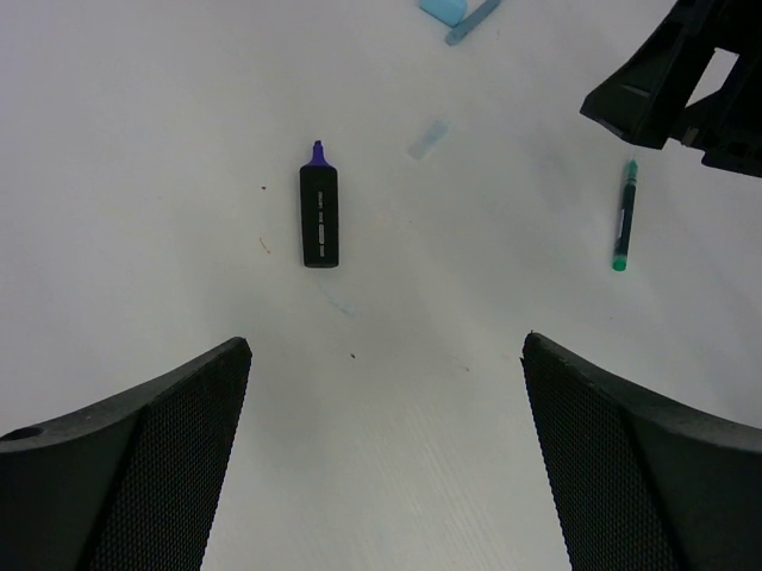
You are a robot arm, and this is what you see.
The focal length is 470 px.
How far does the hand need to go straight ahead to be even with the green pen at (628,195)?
~24.5 centimeters

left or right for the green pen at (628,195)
right

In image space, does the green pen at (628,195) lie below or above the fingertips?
above

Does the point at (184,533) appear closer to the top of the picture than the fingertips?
no

